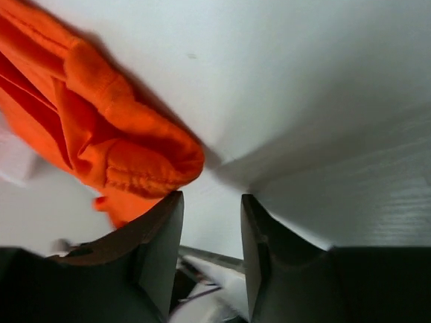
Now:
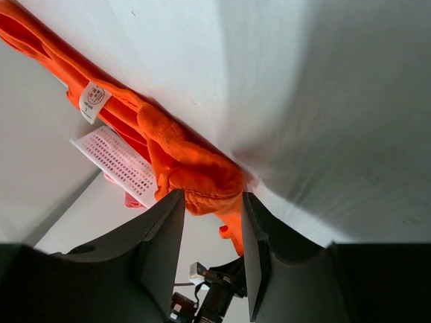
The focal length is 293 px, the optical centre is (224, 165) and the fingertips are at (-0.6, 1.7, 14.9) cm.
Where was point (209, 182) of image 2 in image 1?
[164, 162]
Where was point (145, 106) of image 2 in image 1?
[80, 43]
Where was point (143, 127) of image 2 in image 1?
[74, 74]
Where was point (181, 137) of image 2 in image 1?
[131, 96]
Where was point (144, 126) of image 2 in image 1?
[76, 72]
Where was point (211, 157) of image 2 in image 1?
[170, 128]
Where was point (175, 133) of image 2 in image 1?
[125, 89]
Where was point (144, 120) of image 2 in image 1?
[79, 64]
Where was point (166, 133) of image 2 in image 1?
[112, 87]
